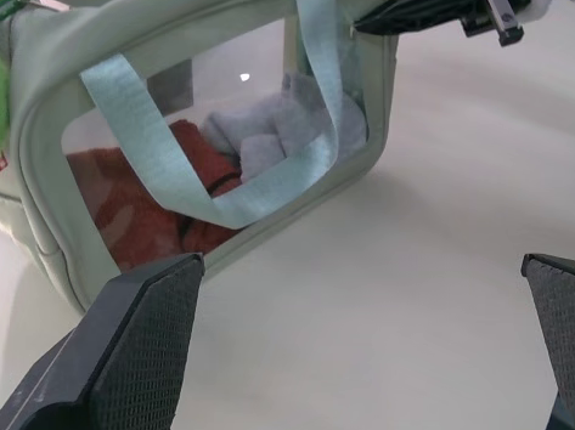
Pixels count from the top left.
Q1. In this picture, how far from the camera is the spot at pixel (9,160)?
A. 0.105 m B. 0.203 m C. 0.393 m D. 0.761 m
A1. B

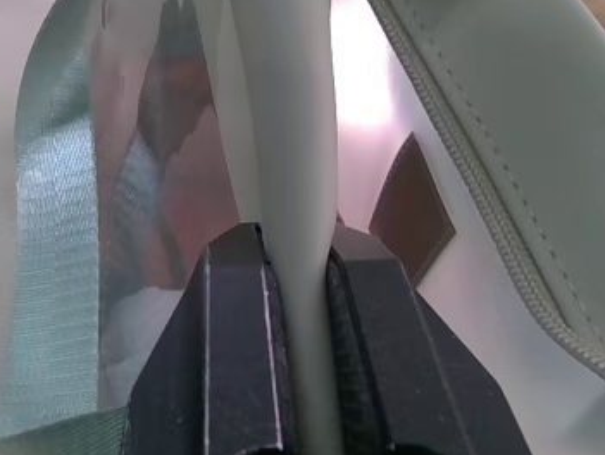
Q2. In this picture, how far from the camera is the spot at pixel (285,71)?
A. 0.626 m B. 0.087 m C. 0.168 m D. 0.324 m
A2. B

